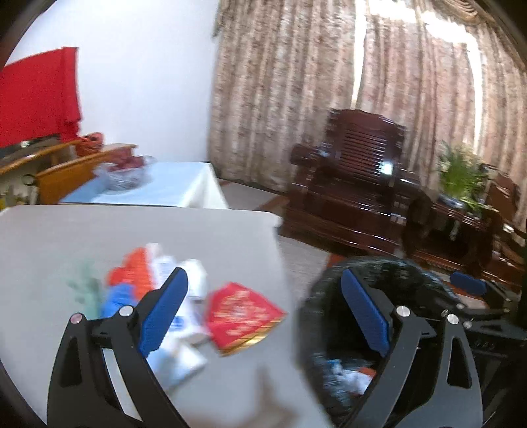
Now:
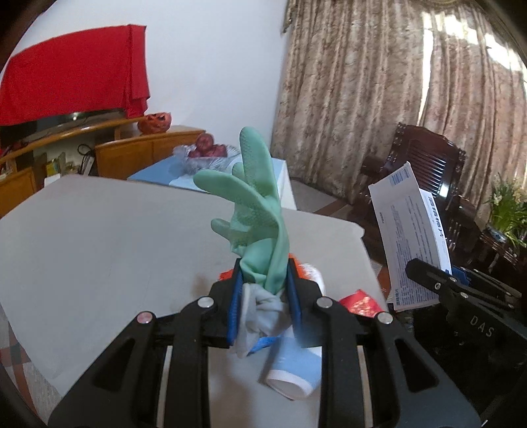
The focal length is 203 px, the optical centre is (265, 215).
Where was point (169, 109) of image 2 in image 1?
[101, 129]
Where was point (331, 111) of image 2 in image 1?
[263, 108]
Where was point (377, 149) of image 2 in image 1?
[313, 138]
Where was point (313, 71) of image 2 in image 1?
[243, 71]
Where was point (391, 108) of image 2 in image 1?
[324, 96]
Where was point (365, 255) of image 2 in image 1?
[273, 244]
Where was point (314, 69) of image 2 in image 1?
[244, 69]
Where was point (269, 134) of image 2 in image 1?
[204, 140]
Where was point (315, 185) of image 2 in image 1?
[254, 183]
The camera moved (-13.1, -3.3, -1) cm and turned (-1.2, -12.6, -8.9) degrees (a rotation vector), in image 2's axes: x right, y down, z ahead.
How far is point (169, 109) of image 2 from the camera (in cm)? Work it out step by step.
In image 1: (101, 129)
Lens distortion: too large to triangulate
Estimated depth: about 145.4 cm
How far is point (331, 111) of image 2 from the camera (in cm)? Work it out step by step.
In image 1: (263, 108)
Lens distortion: too large to triangulate
Estimated depth: about 192.3 cm
